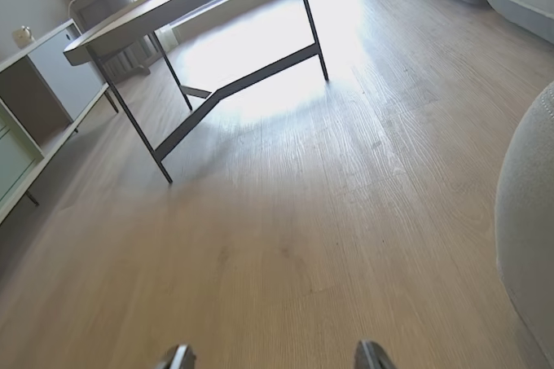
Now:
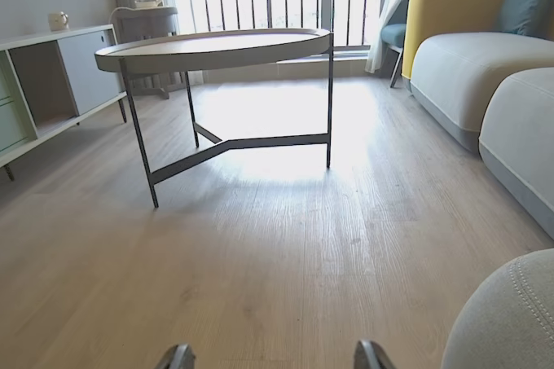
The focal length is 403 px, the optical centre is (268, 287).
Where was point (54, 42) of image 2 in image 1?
[25, 58]
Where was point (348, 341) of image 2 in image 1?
[393, 248]
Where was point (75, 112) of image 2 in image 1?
[69, 120]
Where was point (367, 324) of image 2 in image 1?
[410, 224]
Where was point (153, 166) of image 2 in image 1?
[155, 144]
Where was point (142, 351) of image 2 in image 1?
[199, 318]
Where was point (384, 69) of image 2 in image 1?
out of view
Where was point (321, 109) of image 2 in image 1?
[302, 20]
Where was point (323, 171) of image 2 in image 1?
[323, 84]
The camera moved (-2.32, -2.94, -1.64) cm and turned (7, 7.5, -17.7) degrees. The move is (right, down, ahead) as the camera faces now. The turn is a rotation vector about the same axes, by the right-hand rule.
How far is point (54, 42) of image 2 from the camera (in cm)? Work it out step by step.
Match in image 1: (25, 58)
Lens distortion: too large to triangulate
Depth: about 169.8 cm
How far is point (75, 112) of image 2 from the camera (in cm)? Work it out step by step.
Match in image 1: (69, 120)
Lens distortion: small
With the camera's turn undone = (69, 120) rotated by (-7, -7.5, 17.7) degrees = (68, 105)
Disparity in x = 68 - 75 = -7 px, too small to triangulate
Depth: about 186.7 cm
